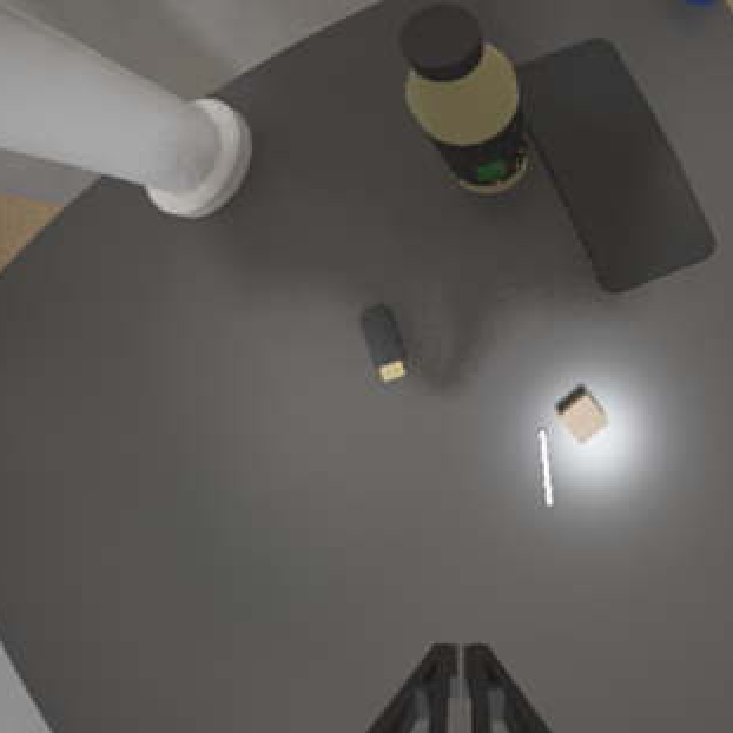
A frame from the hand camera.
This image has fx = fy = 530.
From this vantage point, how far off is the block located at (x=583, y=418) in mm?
277
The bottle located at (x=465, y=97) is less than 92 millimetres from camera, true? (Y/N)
N
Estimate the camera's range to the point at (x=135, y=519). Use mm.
424
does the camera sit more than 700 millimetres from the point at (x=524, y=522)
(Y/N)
N
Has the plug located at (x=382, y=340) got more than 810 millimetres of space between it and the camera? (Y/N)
N
